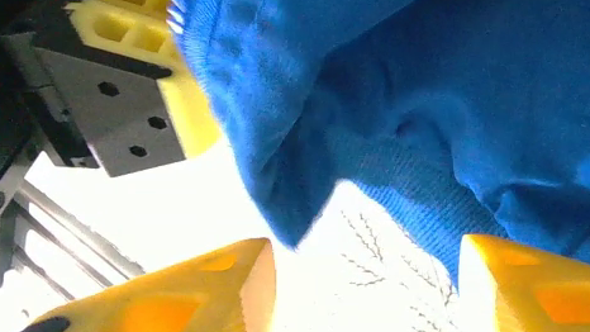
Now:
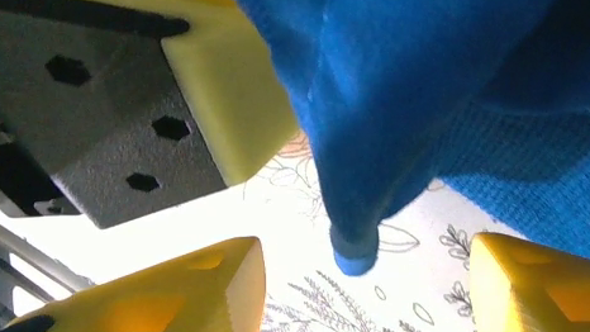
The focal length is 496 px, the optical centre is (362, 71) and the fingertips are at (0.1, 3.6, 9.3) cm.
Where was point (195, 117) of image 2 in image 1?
[171, 118]
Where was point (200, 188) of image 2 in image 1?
[171, 158]
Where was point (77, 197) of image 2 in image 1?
[100, 156]
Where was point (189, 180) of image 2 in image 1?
[164, 153]
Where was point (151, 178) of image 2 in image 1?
[143, 149]
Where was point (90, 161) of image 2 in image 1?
[111, 136]
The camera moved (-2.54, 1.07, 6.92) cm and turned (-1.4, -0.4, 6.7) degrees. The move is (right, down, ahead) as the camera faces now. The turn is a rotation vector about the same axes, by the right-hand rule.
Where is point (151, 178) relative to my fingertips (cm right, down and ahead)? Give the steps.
In image 1: (143, 149)
Lens distortion: too large to triangulate
Estimated depth ≈ 9.2 cm
Right of the camera = (x − centre x) × depth ÷ focal length = (151 − 362) × 9.2 ÷ 496 = -3.9 cm
Down from the camera = (y − centre y) × depth ÷ focal length = (178 − 71) × 9.2 ÷ 496 = 2.0 cm
Offset = (right, down, depth) − fingertips = (-3.9, 2.0, 9.2) − (0.1, 3.6, 9.3) = (-4.0, -1.6, -0.1) cm
If I closed now, would that point be between the fingertips? maybe
